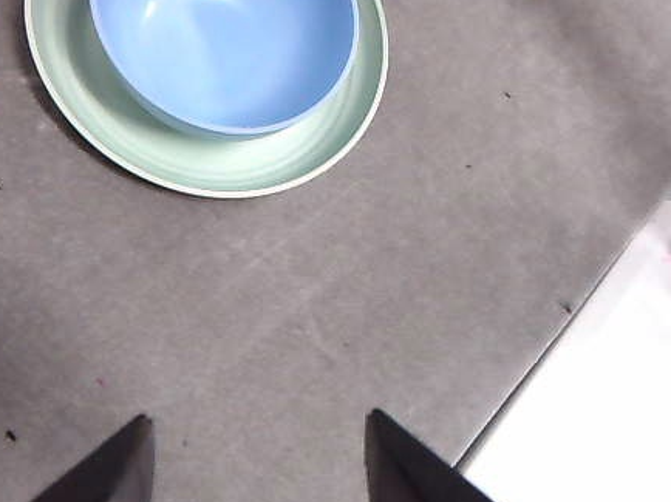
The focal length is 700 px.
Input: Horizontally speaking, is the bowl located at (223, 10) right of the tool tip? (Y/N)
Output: N.
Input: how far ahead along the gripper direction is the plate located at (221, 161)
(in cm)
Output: The plate located at (221, 161) is 27.9 cm ahead.
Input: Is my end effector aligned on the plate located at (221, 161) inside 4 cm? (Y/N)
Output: Y.
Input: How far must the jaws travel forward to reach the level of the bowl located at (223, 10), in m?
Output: 0.354 m.
